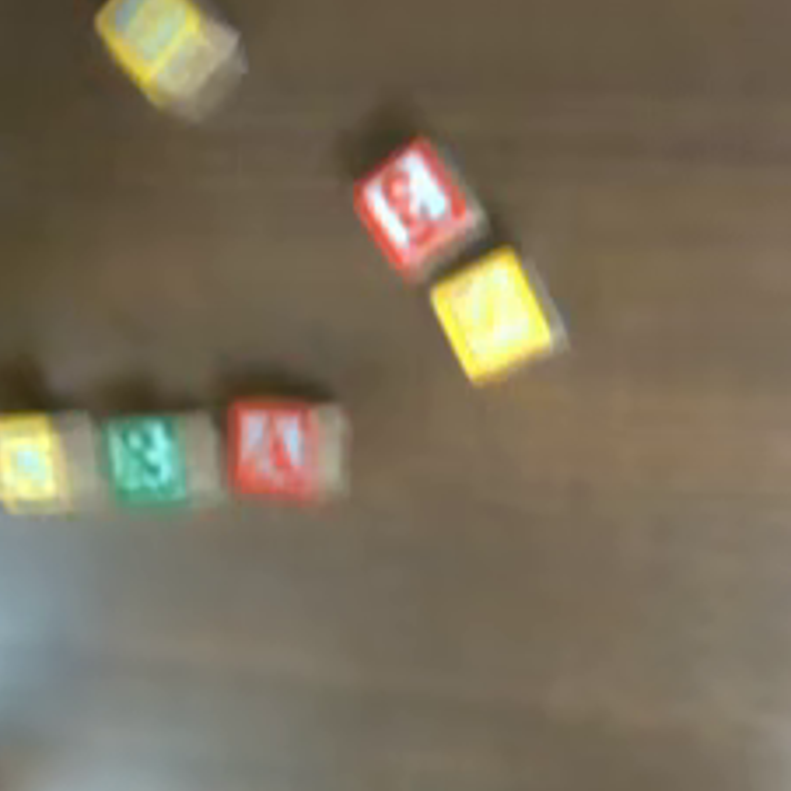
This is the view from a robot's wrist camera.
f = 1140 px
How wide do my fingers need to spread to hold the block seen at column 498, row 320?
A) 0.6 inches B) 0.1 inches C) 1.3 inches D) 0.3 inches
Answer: C) 1.3 inches
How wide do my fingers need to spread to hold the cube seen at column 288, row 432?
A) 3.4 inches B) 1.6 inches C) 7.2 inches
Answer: B) 1.6 inches
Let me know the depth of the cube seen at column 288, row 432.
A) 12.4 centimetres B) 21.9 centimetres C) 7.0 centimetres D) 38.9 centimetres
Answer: D) 38.9 centimetres
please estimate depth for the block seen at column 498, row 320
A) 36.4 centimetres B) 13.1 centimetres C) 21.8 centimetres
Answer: A) 36.4 centimetres
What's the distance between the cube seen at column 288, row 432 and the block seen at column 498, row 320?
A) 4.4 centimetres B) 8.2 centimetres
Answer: B) 8.2 centimetres
